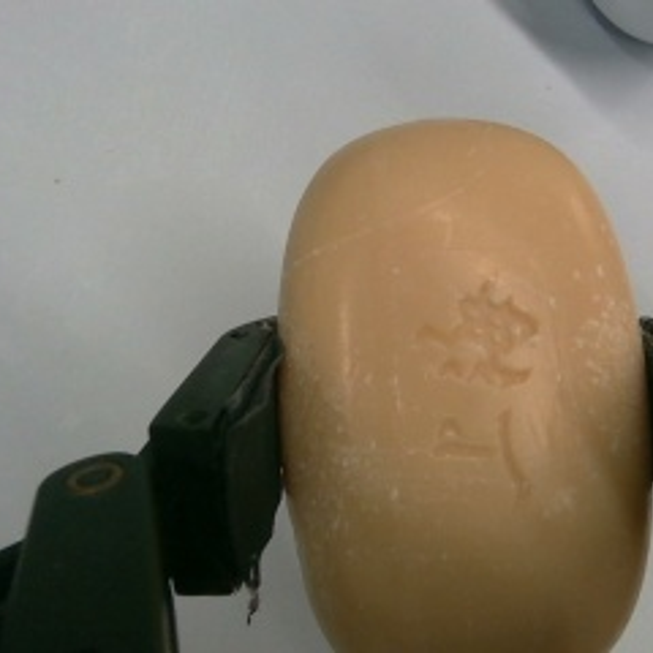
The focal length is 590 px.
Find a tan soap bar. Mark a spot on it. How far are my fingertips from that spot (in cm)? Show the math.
Where the fingertips would meet: at (459, 360), depth ≈ 11.2 cm
Tan soap bar: at (463, 384), depth ≈ 7.7 cm
Forward = object depth − fingertip depth = 7.7 − 11.2 = -3.5 cm
Right of the fingertips ≈ -0.2 cm
Down from the fingertips ≈ 0.1 cm
Total distance = √(forward² + right² + down²) = √((-3.5)² + (-0.2)² + 0.1²) = 3.5 cm
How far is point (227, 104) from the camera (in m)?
0.21
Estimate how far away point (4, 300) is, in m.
0.18
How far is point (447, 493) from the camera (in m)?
0.07
